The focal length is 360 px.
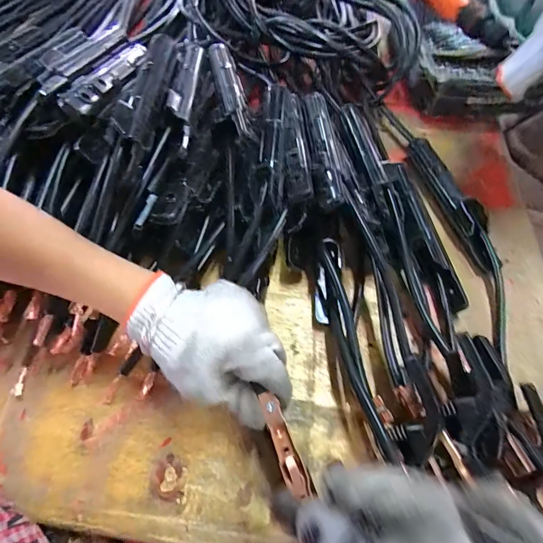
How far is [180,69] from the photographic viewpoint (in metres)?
0.38

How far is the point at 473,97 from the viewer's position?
0.49 metres

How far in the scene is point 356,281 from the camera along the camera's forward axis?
387mm

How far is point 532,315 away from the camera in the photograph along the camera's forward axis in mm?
358

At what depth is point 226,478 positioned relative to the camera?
28.9 cm

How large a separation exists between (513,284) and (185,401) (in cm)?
35.5

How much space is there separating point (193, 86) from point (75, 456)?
377 mm

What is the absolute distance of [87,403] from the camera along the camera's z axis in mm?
318

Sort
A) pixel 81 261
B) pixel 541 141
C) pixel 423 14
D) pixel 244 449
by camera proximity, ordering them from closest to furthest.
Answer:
pixel 81 261 → pixel 244 449 → pixel 541 141 → pixel 423 14

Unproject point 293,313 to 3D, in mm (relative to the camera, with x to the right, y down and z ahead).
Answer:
(22, 43, 361)

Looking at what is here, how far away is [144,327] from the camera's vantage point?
257 mm

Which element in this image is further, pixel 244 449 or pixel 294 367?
pixel 294 367

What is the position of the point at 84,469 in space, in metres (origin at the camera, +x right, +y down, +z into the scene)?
(-0.153, 0.162, 0.291)

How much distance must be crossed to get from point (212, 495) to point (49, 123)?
35.1cm

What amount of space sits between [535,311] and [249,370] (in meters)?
0.31

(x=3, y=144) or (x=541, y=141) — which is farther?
(x=541, y=141)

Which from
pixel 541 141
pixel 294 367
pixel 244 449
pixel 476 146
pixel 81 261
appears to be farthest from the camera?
pixel 541 141

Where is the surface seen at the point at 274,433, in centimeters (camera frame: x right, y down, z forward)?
(0.3, 12.0, 26.3)

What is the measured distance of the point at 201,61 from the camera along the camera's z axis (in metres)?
0.42

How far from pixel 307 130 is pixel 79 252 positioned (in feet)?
0.87

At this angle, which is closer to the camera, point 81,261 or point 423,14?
point 81,261

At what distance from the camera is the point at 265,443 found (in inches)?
11.81

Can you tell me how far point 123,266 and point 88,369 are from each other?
0.12 meters
